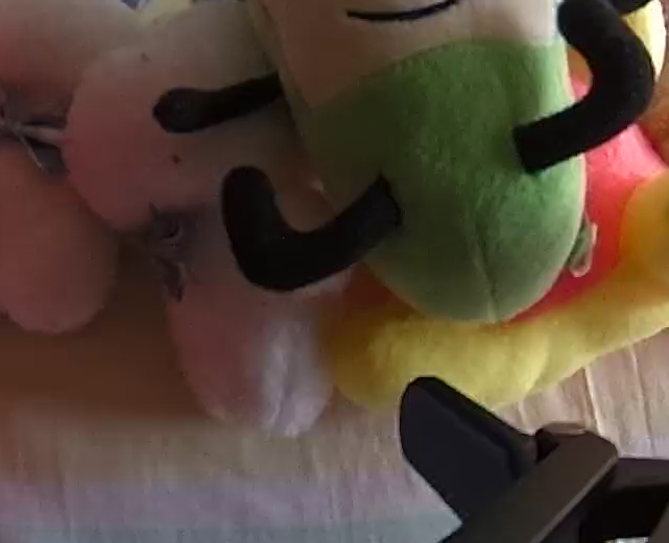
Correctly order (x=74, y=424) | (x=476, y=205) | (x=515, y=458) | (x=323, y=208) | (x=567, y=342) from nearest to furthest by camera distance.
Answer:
(x=515, y=458) → (x=476, y=205) → (x=323, y=208) → (x=567, y=342) → (x=74, y=424)

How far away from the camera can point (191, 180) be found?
19.3cm

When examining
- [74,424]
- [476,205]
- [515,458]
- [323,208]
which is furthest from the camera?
[74,424]

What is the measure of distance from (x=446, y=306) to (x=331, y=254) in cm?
3.2

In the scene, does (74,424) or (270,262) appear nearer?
(270,262)

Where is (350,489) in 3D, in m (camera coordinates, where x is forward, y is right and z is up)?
(0.243, 0.007, -0.070)

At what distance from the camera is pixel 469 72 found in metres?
0.154

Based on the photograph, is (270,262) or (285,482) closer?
(270,262)

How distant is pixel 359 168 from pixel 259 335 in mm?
58

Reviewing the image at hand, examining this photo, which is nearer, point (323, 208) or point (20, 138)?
point (323, 208)

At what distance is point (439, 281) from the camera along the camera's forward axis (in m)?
0.170

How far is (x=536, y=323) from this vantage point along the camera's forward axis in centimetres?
21.0

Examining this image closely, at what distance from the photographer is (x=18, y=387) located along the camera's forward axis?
0.797 feet

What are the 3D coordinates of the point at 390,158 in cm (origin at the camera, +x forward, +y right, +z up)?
(16.0, 1.2, 2.3)

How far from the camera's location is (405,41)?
153 millimetres

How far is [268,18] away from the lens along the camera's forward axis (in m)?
0.171

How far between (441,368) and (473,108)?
7.4cm

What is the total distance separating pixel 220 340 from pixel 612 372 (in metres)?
0.143

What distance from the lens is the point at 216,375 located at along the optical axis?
8.40 inches

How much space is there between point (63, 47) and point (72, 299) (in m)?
0.079

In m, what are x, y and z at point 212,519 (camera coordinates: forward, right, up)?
(0.235, -0.036, -0.079)

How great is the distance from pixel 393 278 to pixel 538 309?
0.055m

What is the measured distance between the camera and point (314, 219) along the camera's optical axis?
18.9 cm
